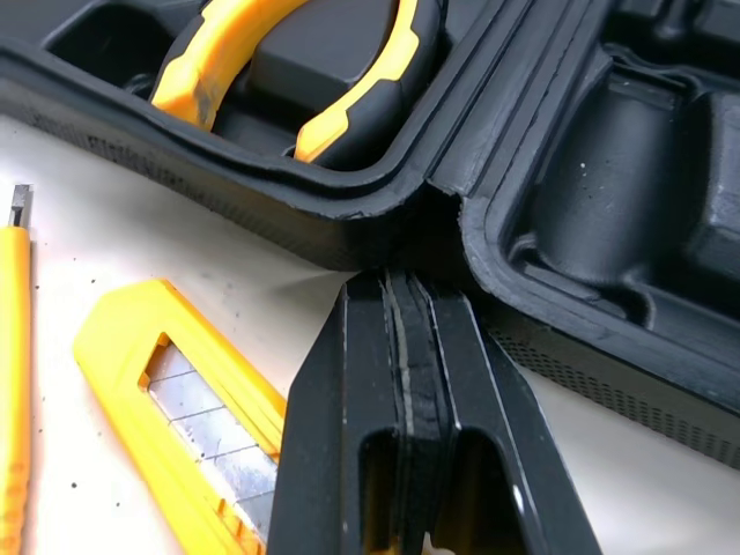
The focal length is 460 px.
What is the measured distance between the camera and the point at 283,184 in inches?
3.04

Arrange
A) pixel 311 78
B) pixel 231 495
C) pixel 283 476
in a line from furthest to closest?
1. pixel 311 78
2. pixel 231 495
3. pixel 283 476

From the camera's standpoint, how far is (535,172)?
8.3cm

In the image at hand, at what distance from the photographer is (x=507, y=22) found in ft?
0.339

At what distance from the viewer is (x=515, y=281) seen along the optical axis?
0.069 meters

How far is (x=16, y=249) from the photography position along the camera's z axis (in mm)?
105

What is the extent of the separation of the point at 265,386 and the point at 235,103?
7.0cm

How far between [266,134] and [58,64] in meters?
0.042

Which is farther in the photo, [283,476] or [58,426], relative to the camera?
[58,426]

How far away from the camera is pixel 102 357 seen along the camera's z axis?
87 millimetres

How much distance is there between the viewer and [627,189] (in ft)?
0.340

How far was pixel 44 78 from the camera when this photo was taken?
0.089 meters

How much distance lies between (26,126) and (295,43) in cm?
8.4

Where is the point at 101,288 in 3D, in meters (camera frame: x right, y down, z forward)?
(-0.061, 0.003, 0.102)

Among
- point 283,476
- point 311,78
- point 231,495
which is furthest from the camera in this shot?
point 311,78

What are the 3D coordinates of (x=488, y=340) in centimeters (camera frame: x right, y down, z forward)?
(1.7, 0.9, 6.6)

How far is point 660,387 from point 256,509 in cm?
6.4

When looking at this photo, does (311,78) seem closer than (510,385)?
No

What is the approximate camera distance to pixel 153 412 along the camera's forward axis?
0.267ft

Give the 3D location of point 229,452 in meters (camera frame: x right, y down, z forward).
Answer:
(-0.024, 0.030, 0.078)

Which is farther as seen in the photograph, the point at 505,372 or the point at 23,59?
the point at 23,59

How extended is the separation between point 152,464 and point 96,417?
0.068ft

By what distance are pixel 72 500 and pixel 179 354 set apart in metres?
0.031
